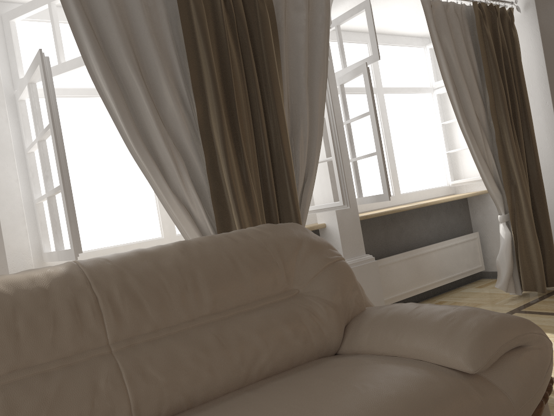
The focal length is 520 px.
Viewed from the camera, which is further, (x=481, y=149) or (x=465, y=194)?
(x=465, y=194)

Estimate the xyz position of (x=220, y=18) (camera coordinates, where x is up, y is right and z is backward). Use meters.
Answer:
(0.91, -0.27, -2.47)

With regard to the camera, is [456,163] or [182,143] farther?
[456,163]

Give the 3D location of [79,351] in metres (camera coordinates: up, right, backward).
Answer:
(-0.36, -0.50, -1.32)

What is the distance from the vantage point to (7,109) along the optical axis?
2747 millimetres

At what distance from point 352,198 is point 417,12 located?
1737 mm

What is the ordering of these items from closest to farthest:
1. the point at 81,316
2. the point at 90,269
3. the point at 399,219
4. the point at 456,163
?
the point at 81,316
the point at 90,269
the point at 399,219
the point at 456,163

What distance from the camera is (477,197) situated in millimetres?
4678

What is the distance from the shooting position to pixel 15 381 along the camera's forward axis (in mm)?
1213

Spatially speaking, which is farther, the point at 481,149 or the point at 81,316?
the point at 481,149

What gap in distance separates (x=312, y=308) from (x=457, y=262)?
10.2 feet

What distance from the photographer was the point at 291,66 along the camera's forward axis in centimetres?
284

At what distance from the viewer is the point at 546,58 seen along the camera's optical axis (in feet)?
13.3

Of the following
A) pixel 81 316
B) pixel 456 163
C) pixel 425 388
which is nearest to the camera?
pixel 425 388

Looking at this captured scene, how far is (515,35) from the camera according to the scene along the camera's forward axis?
3979mm

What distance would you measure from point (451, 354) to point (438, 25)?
9.47ft

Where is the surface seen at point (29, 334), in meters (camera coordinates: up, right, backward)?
(-0.31, -0.61, -1.27)

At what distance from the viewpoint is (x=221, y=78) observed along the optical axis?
247 centimetres

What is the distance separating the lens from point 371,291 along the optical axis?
3395 mm

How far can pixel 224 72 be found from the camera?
8.11ft

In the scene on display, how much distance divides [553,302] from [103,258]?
3132 mm

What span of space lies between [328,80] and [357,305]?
178cm

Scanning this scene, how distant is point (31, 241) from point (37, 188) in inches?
11.0
